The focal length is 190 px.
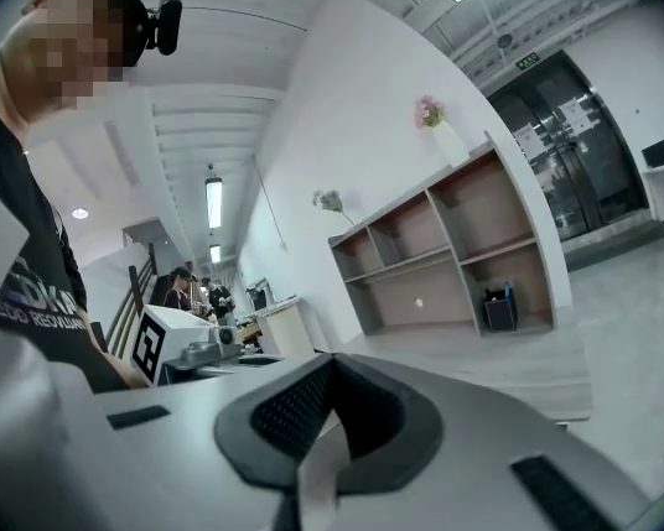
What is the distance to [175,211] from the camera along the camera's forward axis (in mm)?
2058

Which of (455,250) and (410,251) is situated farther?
(410,251)

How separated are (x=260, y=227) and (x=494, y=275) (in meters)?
2.444

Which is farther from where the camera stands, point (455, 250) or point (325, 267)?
point (325, 267)

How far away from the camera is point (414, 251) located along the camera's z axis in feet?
2.500

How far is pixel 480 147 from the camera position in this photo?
44.6 centimetres

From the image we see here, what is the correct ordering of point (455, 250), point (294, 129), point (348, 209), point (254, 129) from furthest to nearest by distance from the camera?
point (254, 129), point (294, 129), point (348, 209), point (455, 250)

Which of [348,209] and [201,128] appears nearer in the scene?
[348,209]

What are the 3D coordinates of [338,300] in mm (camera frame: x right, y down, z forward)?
(50, 256, 1366)

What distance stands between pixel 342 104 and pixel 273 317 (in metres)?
1.519

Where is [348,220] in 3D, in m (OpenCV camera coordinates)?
(0.096, -0.257, 1.057)

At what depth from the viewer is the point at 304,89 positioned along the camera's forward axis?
1006mm

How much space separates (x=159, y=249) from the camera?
425.2 cm

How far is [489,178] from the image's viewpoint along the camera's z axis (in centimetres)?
45.2

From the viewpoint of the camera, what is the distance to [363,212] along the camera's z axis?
0.948 m

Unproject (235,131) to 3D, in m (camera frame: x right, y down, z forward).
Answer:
(-0.979, -1.358, 1.538)

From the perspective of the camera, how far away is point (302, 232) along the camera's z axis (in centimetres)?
151.1

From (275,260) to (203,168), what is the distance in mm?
1408

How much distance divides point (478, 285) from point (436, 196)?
350 millimetres

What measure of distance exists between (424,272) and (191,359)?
798 millimetres

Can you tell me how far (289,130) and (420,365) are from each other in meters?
1.699

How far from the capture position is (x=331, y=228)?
3.950 feet

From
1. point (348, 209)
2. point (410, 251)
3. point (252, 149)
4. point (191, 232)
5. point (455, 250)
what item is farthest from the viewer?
point (191, 232)
